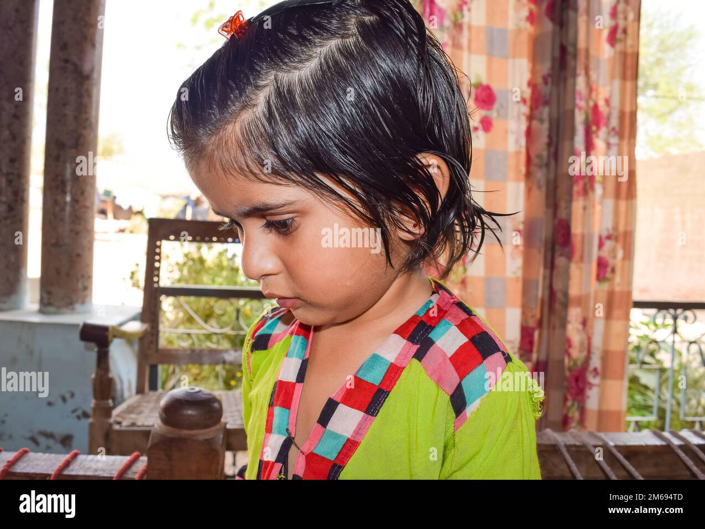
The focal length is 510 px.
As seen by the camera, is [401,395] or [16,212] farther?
[16,212]

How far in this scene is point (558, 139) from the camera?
2.33m

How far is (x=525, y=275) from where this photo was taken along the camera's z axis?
2358 mm

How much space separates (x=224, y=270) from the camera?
2.79 metres

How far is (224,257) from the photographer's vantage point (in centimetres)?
280

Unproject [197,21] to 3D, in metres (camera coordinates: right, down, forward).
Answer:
(-0.91, -1.42, 3.00)

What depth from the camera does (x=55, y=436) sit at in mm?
2313

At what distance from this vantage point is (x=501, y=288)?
2285mm

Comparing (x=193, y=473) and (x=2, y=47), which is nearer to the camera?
(x=193, y=473)

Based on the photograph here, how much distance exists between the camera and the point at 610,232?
2.33 meters

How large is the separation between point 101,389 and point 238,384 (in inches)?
49.2

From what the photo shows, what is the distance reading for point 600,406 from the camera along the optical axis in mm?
2386

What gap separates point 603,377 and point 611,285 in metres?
0.43

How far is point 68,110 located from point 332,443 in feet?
7.30

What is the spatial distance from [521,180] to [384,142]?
1787 mm

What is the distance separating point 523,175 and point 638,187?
908 mm

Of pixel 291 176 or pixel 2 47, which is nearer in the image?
pixel 291 176

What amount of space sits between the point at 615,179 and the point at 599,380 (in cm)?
92

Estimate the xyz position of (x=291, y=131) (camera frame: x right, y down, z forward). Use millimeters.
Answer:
(-68, -147, 569)

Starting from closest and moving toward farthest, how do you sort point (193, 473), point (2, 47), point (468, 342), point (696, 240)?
point (193, 473) → point (468, 342) → point (2, 47) → point (696, 240)

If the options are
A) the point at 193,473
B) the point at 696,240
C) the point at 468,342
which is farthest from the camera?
the point at 696,240

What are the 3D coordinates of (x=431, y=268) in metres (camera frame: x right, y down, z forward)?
(0.30, 0.02, 1.95)

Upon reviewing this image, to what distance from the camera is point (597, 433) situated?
0.80 m
